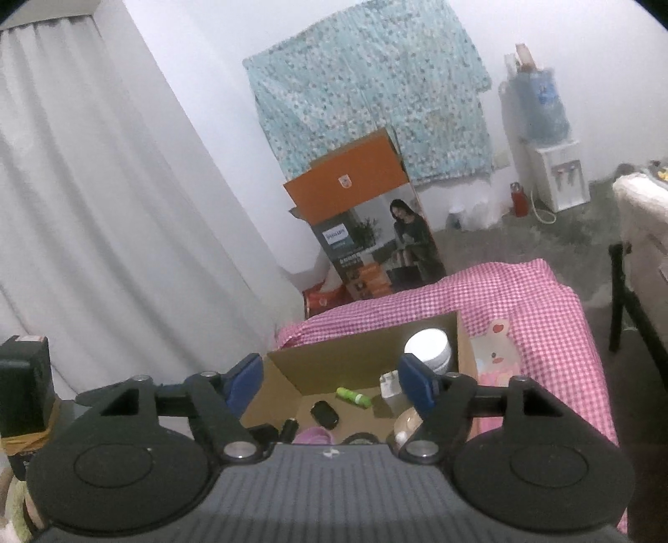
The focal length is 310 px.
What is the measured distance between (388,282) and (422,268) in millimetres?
158

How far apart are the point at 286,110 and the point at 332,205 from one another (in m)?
0.881

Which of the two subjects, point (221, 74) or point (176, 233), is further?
point (221, 74)

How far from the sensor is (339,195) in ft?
3.768

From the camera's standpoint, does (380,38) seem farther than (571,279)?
Yes

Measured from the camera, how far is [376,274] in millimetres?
1314

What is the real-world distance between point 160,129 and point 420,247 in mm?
1355

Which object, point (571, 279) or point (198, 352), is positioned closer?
point (571, 279)

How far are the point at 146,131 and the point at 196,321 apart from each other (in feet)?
3.210

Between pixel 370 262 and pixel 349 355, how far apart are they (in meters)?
0.882

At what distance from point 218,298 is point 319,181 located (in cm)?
72.2

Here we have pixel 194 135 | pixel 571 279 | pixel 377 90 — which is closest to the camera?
pixel 571 279

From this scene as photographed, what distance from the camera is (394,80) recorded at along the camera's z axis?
1384 millimetres

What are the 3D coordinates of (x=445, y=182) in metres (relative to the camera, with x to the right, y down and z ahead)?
(0.635, -0.576, 1.631)

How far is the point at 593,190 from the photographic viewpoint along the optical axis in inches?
48.70

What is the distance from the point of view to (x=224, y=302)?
1.418 m

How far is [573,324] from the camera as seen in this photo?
1.117ft

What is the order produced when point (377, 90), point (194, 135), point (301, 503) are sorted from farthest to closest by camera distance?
point (377, 90)
point (194, 135)
point (301, 503)

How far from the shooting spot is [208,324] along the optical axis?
138.3 cm

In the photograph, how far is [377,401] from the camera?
43.3cm

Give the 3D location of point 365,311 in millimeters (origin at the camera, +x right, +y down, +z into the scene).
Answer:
(62, 53, 605)

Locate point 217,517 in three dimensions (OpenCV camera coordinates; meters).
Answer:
(-0.018, 0.037, 0.037)

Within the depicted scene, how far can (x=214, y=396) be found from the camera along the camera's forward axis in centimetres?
7.8
